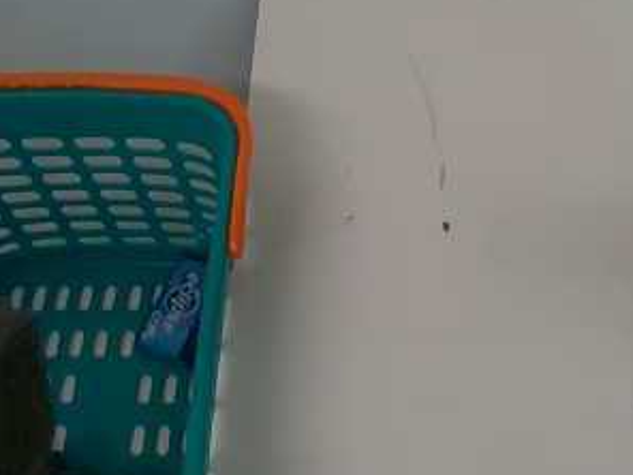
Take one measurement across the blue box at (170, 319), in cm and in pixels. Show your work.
Actual span ≈ 7.6 cm
Edges: (162, 357), (185, 260)
Apparent span = √((185 − 162)² + (357 − 260)²) = 100 px
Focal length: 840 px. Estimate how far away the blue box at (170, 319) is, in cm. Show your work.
Depth = focal length × actual span / apparent span = 840 × 7.6 / 100 = 63.8 cm
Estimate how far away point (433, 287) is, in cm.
48.9
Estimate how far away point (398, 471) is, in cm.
43.9
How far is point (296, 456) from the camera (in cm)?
44.4
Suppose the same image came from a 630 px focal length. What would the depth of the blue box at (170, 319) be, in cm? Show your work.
Depth = focal length × actual span / apparent span = 630 × 7.6 / 100 = 47.9 cm
